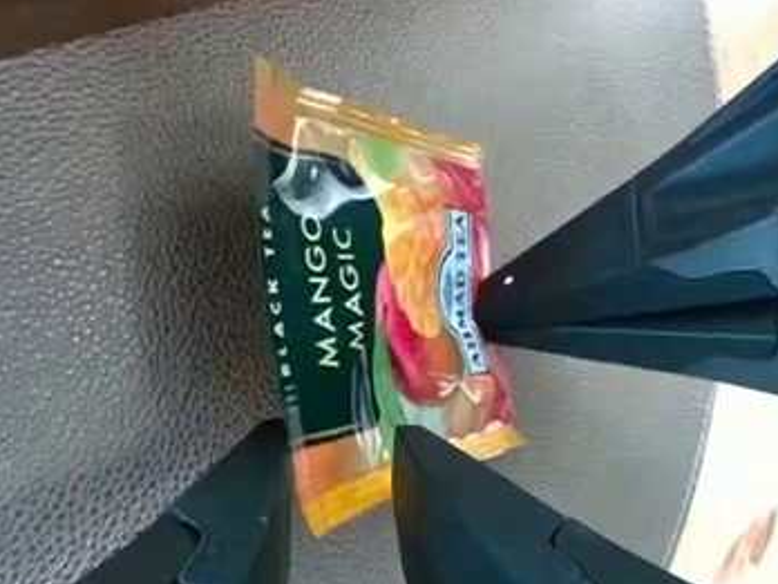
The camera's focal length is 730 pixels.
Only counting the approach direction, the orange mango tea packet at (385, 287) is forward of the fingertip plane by 2.3 centimeters.
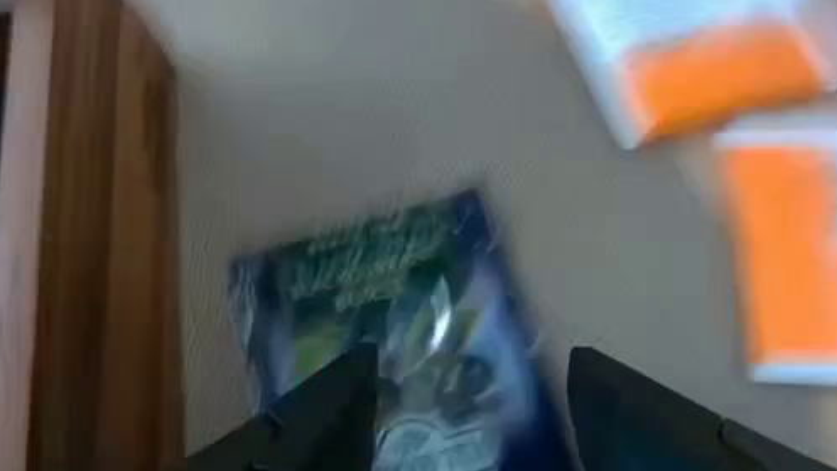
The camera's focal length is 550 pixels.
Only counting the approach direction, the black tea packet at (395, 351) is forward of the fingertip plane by 1.8 centimeters.
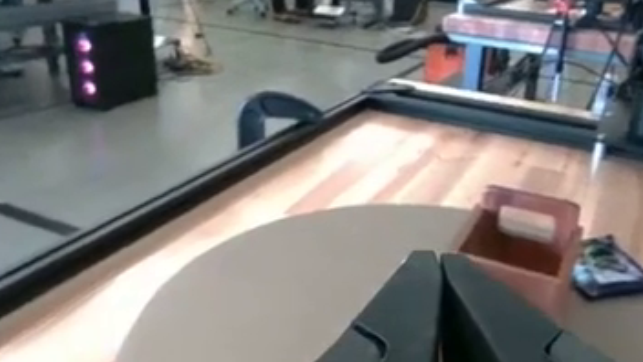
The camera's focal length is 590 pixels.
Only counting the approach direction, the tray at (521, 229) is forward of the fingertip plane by 31.6 centimeters.
